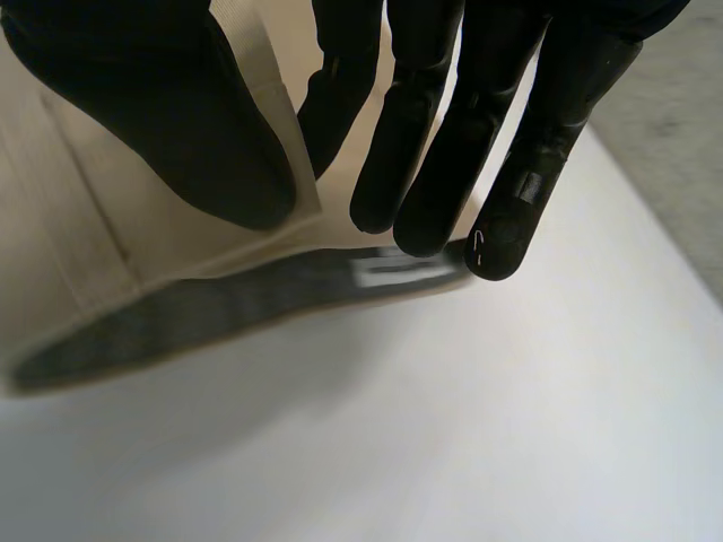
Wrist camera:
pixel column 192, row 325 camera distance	186 millimeters
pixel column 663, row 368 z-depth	400 millimeters
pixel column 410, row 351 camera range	242 millimeters
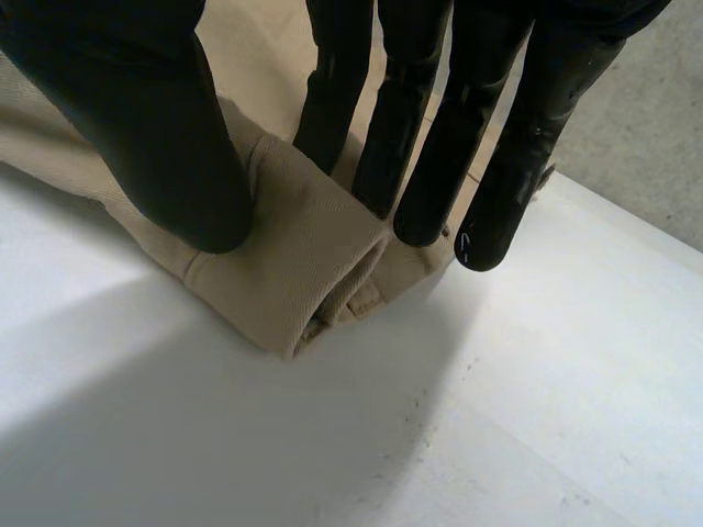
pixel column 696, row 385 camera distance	212 millimeters
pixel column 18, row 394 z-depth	85 millimeters
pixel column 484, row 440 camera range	125 millimeters
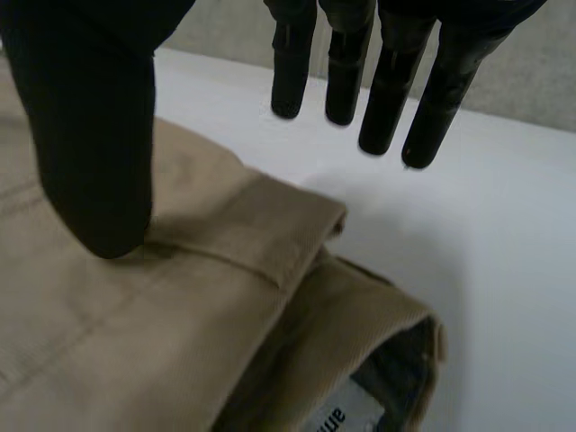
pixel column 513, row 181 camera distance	275 millimeters
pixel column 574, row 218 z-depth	235 millimeters
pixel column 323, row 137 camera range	318 millimeters
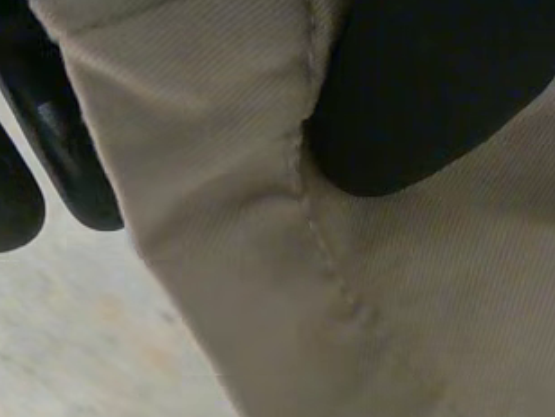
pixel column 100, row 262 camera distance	640 millimeters
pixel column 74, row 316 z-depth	634 millimeters
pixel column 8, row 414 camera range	629 millimeters
